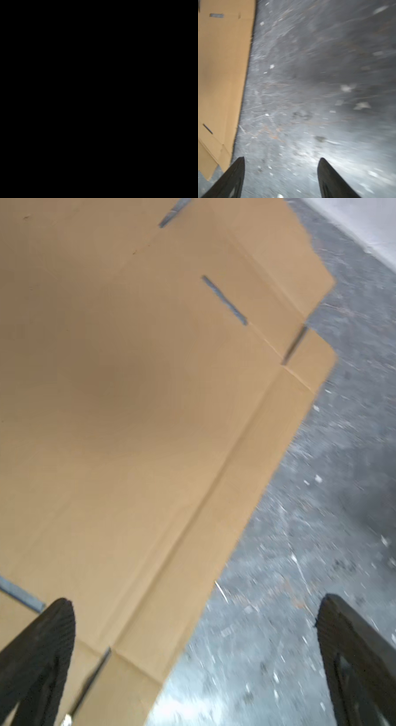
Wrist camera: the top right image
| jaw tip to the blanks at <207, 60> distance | 30.7 centimetres |
